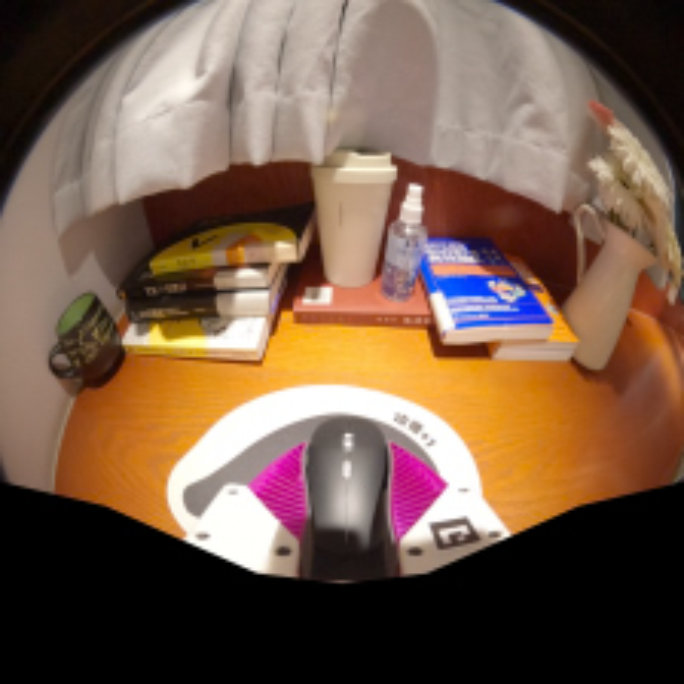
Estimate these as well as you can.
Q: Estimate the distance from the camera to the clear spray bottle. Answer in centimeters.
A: 25 cm
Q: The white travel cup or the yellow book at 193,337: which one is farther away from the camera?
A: The yellow book
